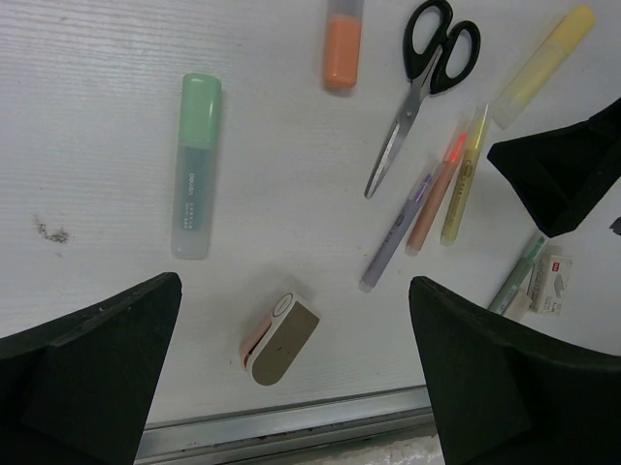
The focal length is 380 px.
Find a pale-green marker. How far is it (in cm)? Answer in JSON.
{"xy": [198, 164], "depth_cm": 24.1}
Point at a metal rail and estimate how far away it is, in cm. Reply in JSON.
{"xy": [292, 421], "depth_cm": 31.2}
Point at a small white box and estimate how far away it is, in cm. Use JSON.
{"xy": [551, 284], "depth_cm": 35.3}
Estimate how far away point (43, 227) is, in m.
0.233
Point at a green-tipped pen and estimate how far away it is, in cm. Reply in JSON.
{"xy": [516, 276], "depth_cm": 34.5}
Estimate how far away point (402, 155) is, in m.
0.299
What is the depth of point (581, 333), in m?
0.394
